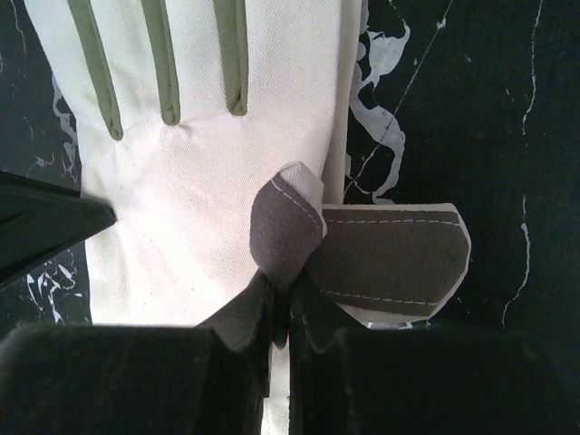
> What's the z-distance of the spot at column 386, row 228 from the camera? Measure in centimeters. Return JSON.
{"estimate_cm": 12.7}
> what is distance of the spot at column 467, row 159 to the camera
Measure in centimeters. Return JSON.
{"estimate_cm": 13.4}
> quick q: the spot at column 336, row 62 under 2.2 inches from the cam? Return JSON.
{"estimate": false}
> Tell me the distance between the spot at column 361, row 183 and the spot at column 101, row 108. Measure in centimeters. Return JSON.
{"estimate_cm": 12.9}
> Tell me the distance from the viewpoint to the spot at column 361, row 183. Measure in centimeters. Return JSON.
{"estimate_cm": 15.0}
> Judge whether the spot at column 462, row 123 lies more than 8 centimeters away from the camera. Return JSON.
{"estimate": true}
